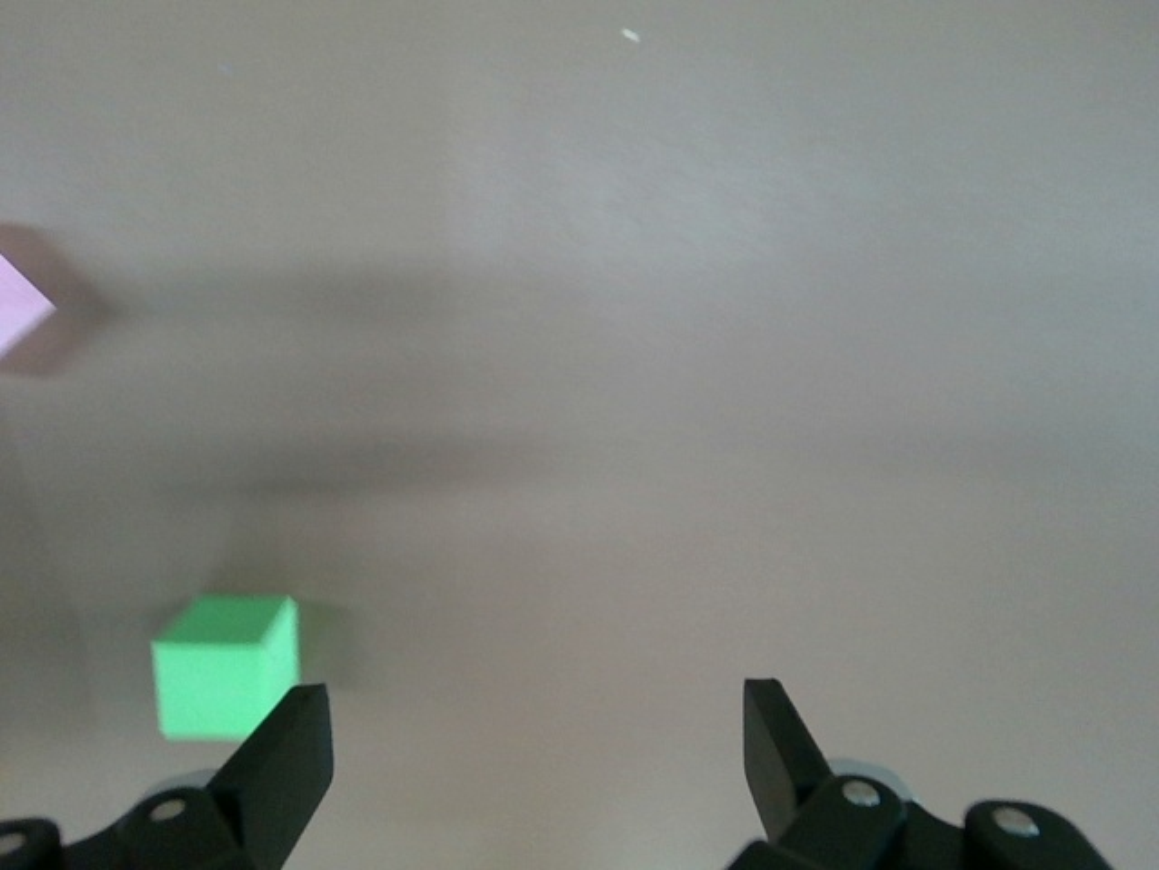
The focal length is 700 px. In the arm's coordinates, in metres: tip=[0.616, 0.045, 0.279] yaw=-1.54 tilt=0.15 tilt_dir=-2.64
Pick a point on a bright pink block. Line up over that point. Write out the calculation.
Bright pink block: pixel (26, 309)
Going straight down, the gripper lands at: (529, 422)
Gap right in the picture ~ -0.270 m
Gap up in the picture ~ 0.077 m
Picture right, in the arm's axes = (cos(yaw), sin(yaw)) = (cos(-1.54), sin(-1.54)) = (0.031, -1.000)
Picture up, in the arm's axes = (-sin(yaw), cos(yaw)) = (1.000, 0.031)
Move = gap right * picture right + gap up * picture up = -0.270 * (0.031, -1.000) + 0.077 * (1.000, 0.031) = (0.069, 0.272) m
New position = tip + move = (0.616, 0.045) + (0.069, 0.272) = (0.685, 0.317) m
Length of the move = sqrt(0.069**2 + 0.272**2) = 0.281 m
Lined up before moving (within 0.02 m)? 0.281 >= 0.02, so no
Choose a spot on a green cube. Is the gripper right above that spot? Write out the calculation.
Green cube: pixel (227, 653)
Going straight down, the gripper lands at: (529, 422)
Gap right in the picture ~ -0.176 m
Gap up in the picture ~ -0.116 m
Picture right, in the arm's axes = (cos(yaw), sin(yaw)) = (cos(-1.54), sin(-1.54)) = (0.031, -1.000)
Picture up, in the arm's axes = (-sin(yaw), cos(yaw)) = (1.000, 0.031)
Move = gap right * picture right + gap up * picture up = -0.176 * (0.031, -1.000) + (-0.116) * (1.000, 0.031) = (-0.121, 0.172) m
New position = tip + move = (0.616, 0.045) + (-0.121, 0.172) = (0.495, 0.217) m
Length of the move = sqrt((-0.121)**2 + 0.172**2) = 0.210 m
Lined up (within 0.02 m)? 0.210 >= 0.02, so no
